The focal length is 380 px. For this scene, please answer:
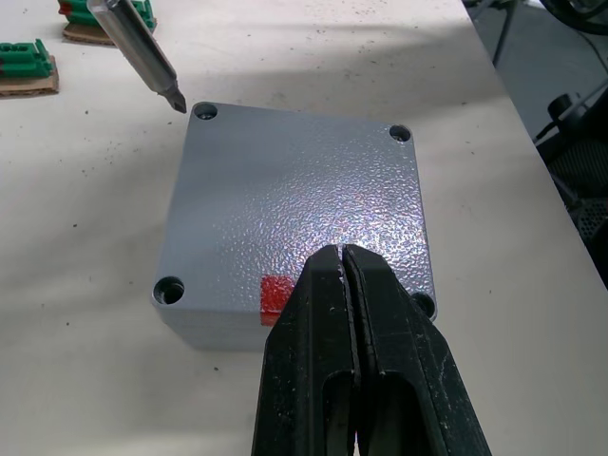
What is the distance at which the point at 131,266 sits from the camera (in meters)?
0.15

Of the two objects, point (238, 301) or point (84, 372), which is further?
point (84, 372)

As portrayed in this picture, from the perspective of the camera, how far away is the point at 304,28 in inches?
9.57

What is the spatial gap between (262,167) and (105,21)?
0.196ft

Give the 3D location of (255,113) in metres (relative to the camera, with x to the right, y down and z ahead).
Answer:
(-0.017, -0.038, 0.127)

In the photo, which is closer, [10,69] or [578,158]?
[10,69]

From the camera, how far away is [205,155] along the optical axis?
0.380 feet

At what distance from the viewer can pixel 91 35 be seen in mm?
209

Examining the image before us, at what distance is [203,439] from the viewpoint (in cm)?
12.6

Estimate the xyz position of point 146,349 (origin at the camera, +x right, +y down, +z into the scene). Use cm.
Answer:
(-5.9, 4.5, 13.8)

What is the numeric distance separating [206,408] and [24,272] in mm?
92

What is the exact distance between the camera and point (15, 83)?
0.605 feet

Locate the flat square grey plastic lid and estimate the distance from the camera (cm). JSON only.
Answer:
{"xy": [294, 214], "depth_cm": 11.0}

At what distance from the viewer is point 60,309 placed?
0.14 meters

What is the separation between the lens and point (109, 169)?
0.18 m

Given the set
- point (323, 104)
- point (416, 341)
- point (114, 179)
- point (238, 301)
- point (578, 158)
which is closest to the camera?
point (416, 341)

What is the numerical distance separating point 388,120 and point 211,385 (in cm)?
16.1
